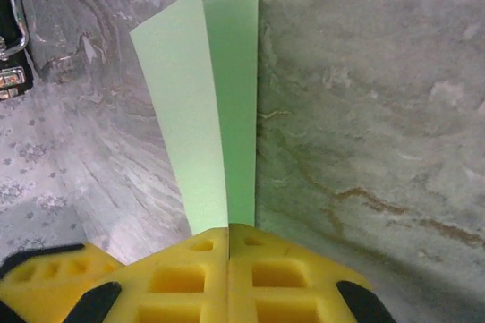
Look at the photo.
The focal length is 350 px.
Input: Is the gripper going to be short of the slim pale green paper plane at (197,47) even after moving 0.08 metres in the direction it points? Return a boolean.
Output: False
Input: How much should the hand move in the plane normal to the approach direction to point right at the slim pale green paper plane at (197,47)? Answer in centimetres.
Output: Left by 1.0 centimetres / up by 4.1 centimetres
